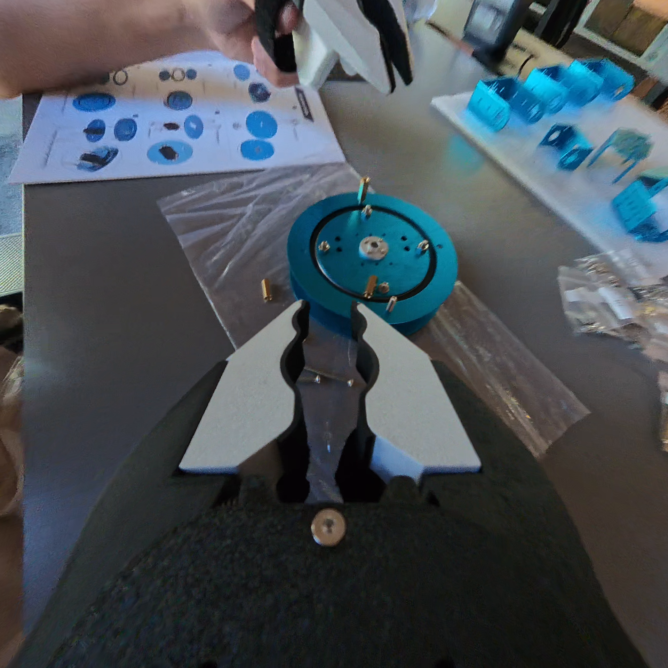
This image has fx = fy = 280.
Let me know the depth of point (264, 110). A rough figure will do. approx. 311 mm
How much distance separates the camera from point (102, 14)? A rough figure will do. approx. 251 mm
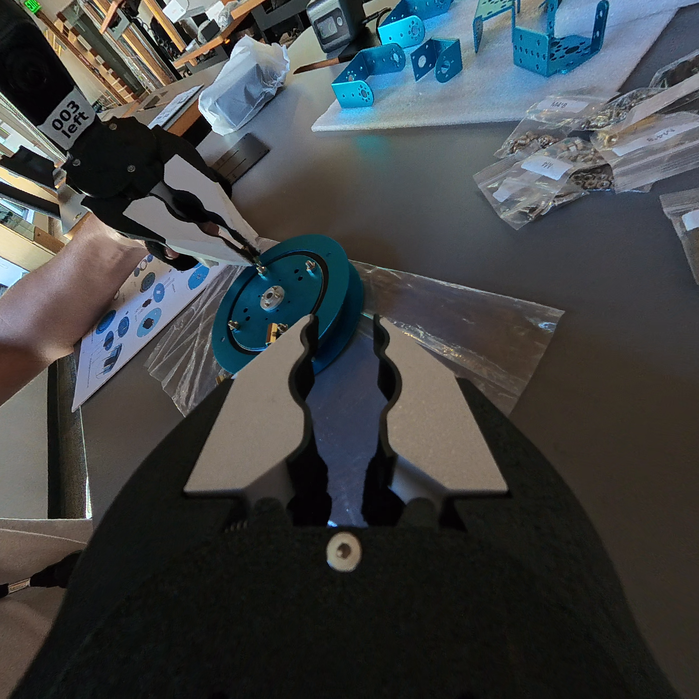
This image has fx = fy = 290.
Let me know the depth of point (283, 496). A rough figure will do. approx. 70 mm
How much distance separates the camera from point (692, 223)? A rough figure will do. approx. 130 mm
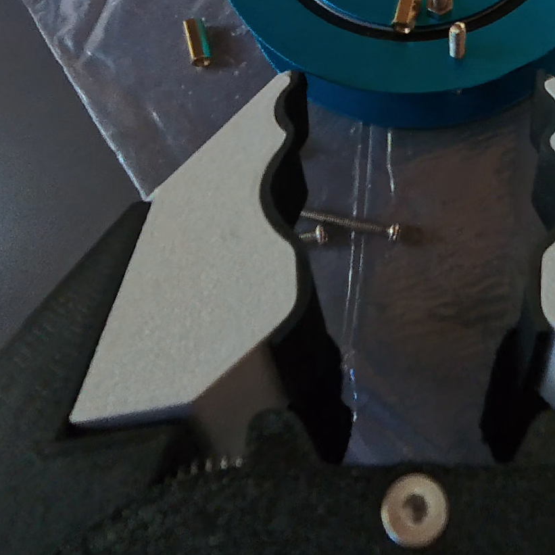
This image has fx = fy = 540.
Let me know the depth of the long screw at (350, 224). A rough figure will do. approx. 153 mm
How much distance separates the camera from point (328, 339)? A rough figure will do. approx. 154 mm
